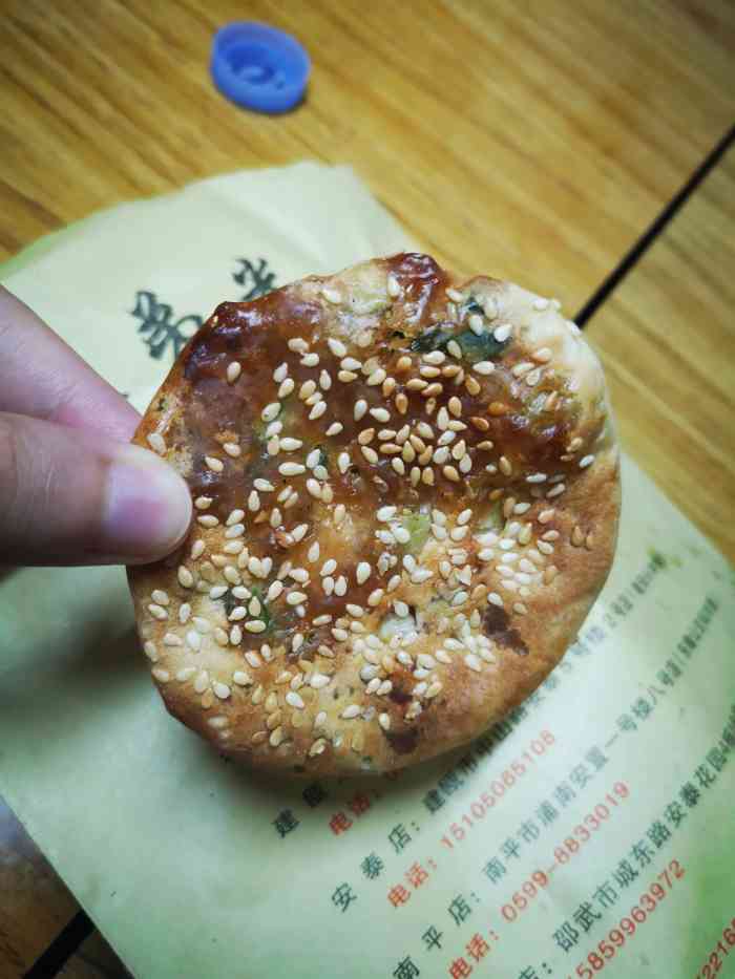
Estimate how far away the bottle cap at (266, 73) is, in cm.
25.4
